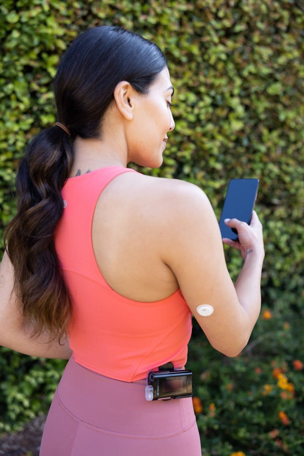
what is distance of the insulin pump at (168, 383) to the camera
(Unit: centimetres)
about 116.3 cm
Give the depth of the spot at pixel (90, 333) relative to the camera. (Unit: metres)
about 1.198 m
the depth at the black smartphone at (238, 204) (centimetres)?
about 148.5 cm
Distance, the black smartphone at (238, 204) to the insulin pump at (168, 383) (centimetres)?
about 47.9 cm
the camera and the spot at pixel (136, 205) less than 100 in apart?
yes
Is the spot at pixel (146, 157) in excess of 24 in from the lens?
yes
